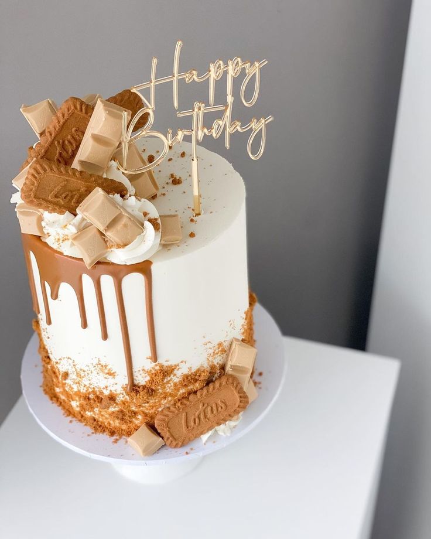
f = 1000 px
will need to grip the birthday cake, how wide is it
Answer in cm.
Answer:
About 14.2 cm.
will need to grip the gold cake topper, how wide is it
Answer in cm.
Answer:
About 11.1 cm.
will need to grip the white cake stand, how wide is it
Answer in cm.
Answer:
About 16.8 cm.
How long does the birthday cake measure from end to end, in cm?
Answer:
23.5 cm.
